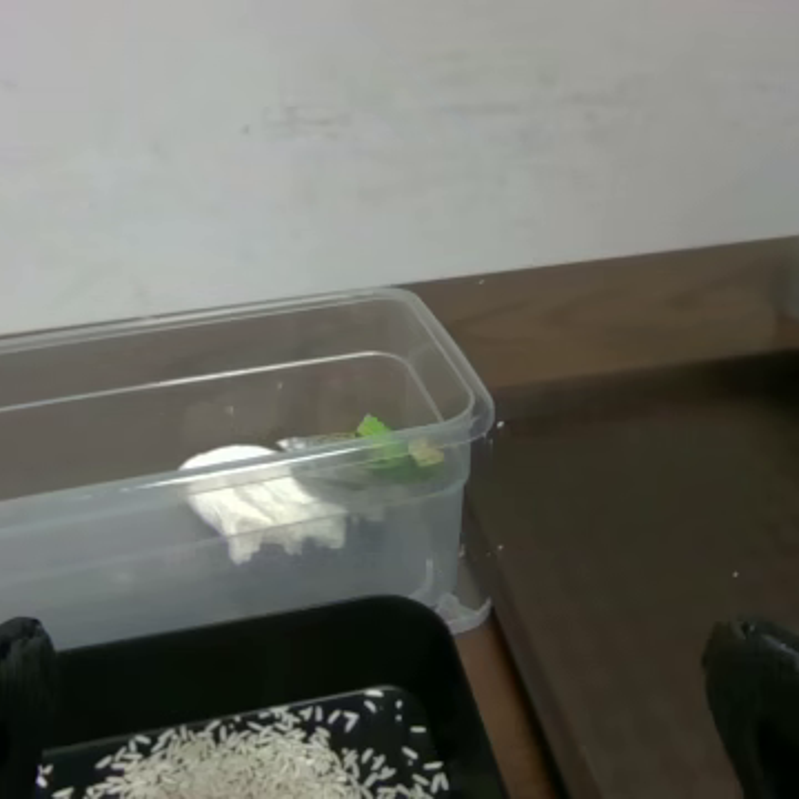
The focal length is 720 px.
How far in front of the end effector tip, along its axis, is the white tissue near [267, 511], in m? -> 0.144 m
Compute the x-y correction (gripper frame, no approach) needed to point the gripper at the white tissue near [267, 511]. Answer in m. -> 0.039 m left and 0.077 m down
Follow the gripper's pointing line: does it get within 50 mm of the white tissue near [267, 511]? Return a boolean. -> False
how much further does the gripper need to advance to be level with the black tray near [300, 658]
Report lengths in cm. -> 12.8 cm
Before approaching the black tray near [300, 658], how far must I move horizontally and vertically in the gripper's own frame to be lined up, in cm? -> 2.8 cm left and 13.2 cm down
